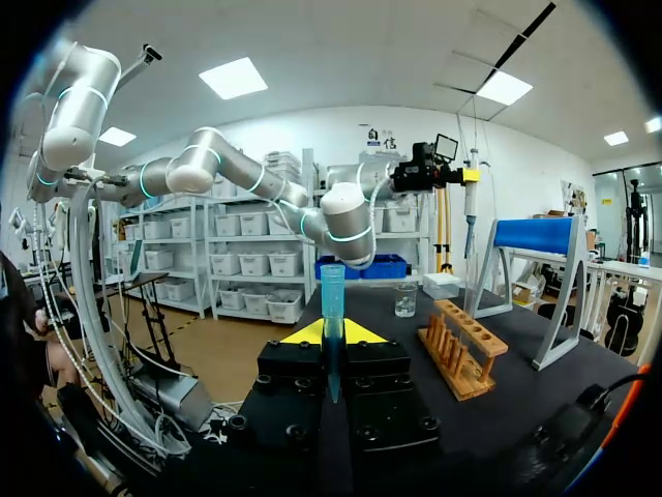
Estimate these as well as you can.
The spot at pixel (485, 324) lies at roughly 44 cm from the camera.
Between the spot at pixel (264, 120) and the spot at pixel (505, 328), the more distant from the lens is the spot at pixel (264, 120).
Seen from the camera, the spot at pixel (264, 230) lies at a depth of 216 cm.
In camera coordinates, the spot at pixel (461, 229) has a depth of 245 cm.
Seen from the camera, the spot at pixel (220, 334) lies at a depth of 182 cm.
